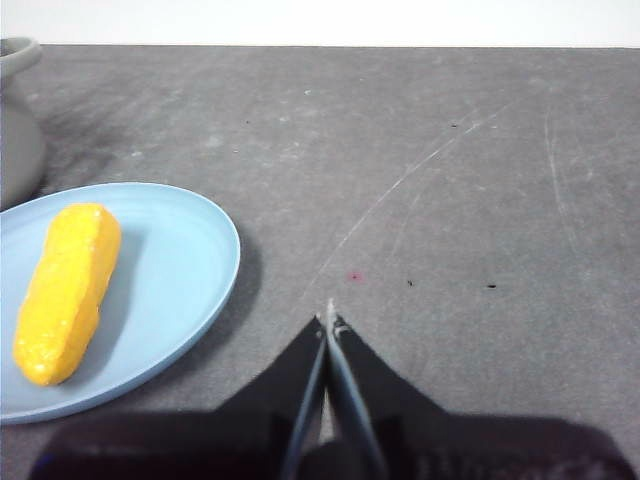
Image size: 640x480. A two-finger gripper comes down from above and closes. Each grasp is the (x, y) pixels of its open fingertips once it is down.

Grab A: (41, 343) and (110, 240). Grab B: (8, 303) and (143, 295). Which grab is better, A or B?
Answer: B

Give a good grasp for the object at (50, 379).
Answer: [[2, 318], [147, 264]]

